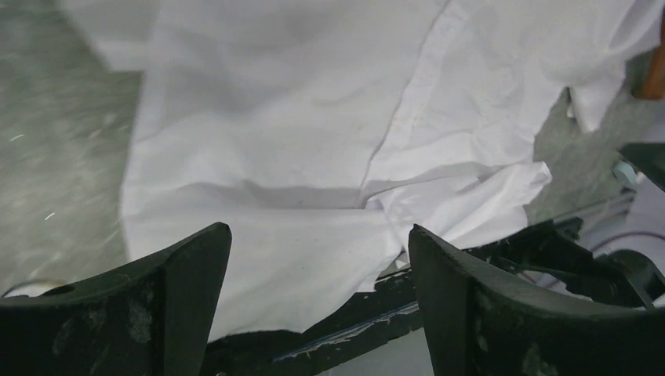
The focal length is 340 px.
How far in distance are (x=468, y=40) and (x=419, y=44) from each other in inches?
2.13

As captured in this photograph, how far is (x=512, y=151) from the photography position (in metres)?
0.41

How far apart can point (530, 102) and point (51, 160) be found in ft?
1.49

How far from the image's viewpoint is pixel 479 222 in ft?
1.34

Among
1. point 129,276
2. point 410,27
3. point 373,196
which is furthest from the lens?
point 373,196

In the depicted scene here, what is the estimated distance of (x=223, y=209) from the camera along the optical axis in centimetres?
26.3

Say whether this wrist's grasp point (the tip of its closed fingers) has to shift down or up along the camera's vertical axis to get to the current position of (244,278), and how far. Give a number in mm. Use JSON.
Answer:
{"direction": "down", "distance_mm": 61}

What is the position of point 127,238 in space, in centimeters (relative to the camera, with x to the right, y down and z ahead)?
(-14.9, 3.5, 24.6)

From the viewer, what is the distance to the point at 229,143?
0.25m

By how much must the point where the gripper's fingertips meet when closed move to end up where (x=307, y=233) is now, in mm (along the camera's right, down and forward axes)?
(-16, 21, 158)

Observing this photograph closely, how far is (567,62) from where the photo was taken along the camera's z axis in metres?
0.39

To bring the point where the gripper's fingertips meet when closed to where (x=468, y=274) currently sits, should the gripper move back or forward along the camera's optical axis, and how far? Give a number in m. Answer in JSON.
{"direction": "back", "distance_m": 0.061}

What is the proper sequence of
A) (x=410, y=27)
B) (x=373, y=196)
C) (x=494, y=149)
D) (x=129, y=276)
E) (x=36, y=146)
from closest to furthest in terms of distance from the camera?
1. (x=129, y=276)
2. (x=36, y=146)
3. (x=410, y=27)
4. (x=373, y=196)
5. (x=494, y=149)

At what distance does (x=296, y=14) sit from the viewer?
23.6 centimetres

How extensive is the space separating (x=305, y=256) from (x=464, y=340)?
23.9cm

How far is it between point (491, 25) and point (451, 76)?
0.06 m

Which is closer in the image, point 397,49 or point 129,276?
point 129,276

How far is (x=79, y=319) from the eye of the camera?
0.200 ft

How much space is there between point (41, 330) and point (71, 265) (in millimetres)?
237

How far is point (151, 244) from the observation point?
0.853ft

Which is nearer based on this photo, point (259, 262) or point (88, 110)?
point (88, 110)

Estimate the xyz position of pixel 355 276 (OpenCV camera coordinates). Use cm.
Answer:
(2.5, 9.1, 35.3)

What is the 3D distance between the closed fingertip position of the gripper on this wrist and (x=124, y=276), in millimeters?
79

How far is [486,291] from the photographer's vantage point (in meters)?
0.08

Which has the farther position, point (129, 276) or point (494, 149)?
point (494, 149)

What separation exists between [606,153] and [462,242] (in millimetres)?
345

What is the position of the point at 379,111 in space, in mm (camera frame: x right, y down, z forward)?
(43, -70, 300)
